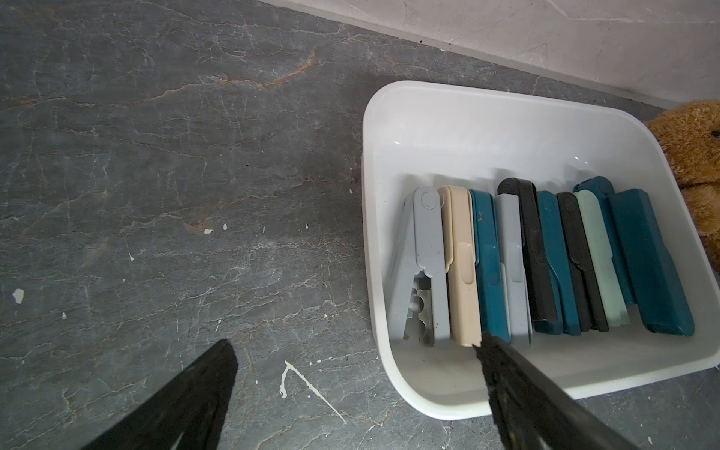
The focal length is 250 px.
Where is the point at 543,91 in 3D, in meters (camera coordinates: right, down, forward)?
(0.278, -0.175, 0.380)

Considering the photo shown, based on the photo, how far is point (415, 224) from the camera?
236 millimetres

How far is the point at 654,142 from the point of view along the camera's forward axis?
28.5 cm

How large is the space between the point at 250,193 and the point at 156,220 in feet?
0.261

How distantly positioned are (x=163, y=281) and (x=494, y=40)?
499 mm

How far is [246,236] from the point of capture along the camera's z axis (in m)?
0.232

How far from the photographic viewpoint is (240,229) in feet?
0.761

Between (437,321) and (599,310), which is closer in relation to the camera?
(437,321)

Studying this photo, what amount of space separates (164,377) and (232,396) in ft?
0.170

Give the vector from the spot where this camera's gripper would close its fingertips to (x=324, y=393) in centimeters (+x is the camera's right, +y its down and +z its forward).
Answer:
(-3.0, 9.0, 11.7)

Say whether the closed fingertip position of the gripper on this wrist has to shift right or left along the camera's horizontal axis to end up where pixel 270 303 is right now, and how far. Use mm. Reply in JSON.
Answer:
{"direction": "left", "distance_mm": 78}

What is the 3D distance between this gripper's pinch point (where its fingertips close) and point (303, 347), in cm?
14.3

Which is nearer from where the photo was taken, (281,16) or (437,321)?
(437,321)

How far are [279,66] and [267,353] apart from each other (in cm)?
27.8

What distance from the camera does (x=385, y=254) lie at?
9.94 inches

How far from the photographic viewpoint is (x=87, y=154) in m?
0.221

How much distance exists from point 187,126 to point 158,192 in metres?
0.067

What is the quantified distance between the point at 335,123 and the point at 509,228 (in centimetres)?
20.9

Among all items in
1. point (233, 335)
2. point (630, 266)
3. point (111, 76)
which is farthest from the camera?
point (630, 266)

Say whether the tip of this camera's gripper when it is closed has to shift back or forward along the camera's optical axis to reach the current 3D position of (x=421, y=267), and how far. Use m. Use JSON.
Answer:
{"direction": "forward", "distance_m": 0.132}

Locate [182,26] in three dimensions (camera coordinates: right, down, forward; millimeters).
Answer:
(-193, -192, 274)

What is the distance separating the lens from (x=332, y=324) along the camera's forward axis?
8.95 inches

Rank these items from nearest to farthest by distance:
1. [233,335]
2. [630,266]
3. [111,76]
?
1. [233,335]
2. [111,76]
3. [630,266]

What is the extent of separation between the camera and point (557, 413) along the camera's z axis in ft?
0.183

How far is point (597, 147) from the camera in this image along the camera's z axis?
12.85 inches

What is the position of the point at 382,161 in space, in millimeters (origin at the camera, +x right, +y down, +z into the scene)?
(26, -55, 279)

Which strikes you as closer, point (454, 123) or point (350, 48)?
point (454, 123)
